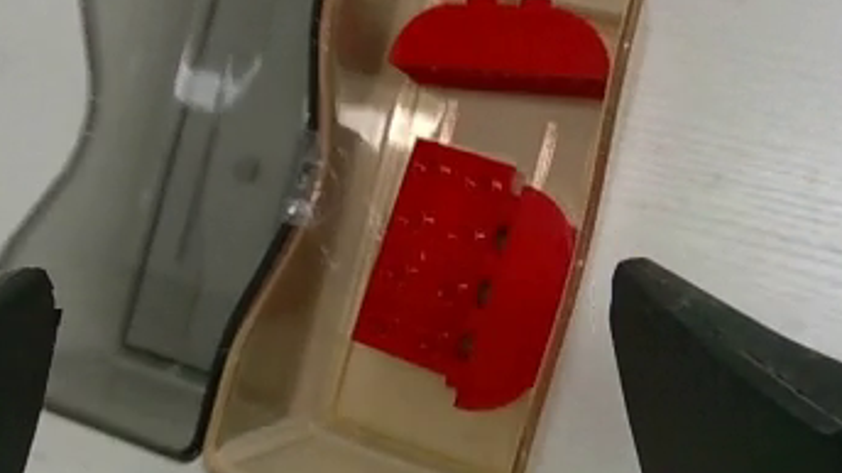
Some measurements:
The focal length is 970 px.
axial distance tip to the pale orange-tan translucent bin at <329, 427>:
5 centimetres
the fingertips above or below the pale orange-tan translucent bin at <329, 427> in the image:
above
